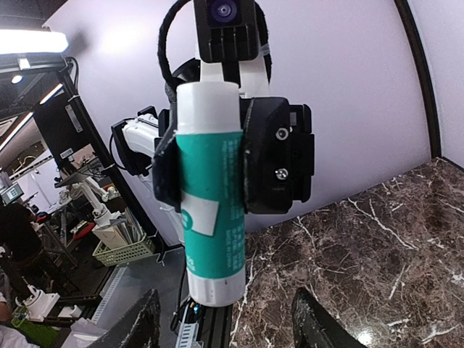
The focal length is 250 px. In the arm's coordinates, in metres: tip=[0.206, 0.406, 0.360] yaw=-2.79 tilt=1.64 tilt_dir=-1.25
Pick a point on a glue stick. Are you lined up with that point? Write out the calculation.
Glue stick: pixel (212, 188)
Going straight down, the gripper lands at: (225, 300)
Error right in the picture ≈ 0.016 m, ignoring height (the point only appears left of the landing spot because of the viewpoint)
Error up in the picture ≈ 0.003 m
Picture right, in the arm's axes = (cos(yaw), sin(yaw)) = (cos(-2.79), sin(-2.79)) = (-0.939, -0.344)
Picture up, in the arm's axes = (-sin(yaw), cos(yaw)) = (0.344, -0.939)
Move = error right × picture right + error up × picture up = 0.016 × (-0.939, -0.344) + 0.003 × (0.344, -0.939) = (-0.014, -0.008) m
New position = tip + move = (0.206, 0.406) + (-0.014, -0.008) = (0.192, 0.398) m
Distance to move = √((-0.014)² + (-0.008)²) = 0.016 m
Lined up (within 0.02 m)? 0.016 < 0.02, so yes
